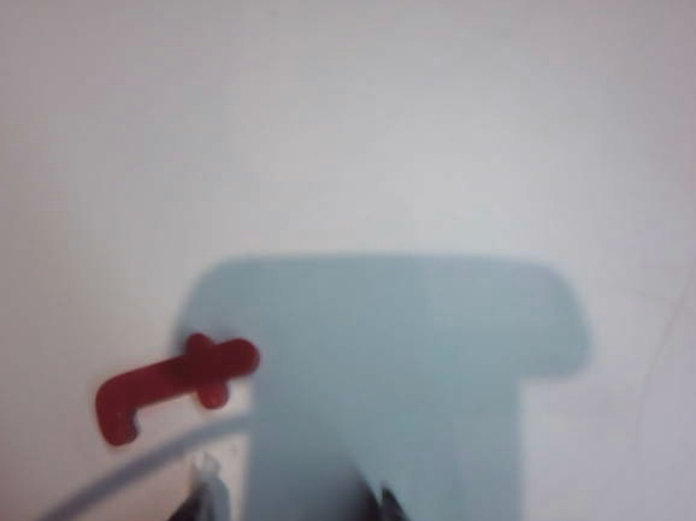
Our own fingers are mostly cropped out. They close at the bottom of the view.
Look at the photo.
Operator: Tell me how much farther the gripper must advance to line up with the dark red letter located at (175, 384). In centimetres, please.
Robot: 1.7 centimetres
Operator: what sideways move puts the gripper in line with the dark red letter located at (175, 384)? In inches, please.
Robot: Left 0.9 inches
